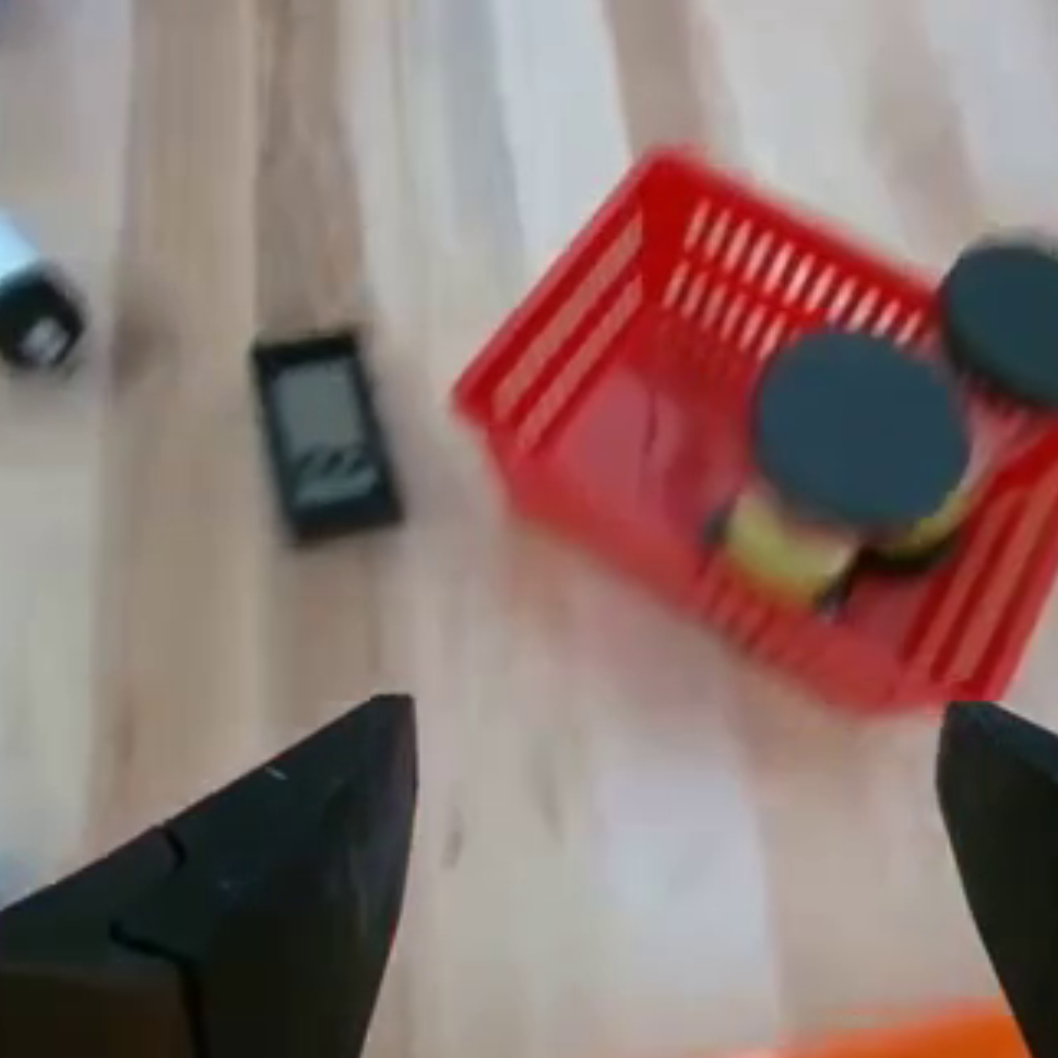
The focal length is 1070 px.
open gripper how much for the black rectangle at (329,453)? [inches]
Approximately 1.2 in
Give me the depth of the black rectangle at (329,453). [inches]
Approximately 12.1 in
